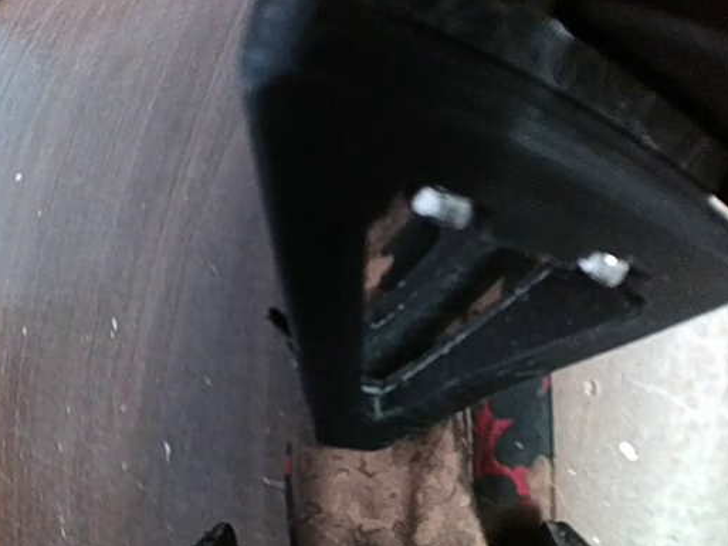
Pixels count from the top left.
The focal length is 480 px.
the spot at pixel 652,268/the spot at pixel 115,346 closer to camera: the spot at pixel 652,268
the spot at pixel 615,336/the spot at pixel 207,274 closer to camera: the spot at pixel 615,336
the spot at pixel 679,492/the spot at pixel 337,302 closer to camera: the spot at pixel 337,302
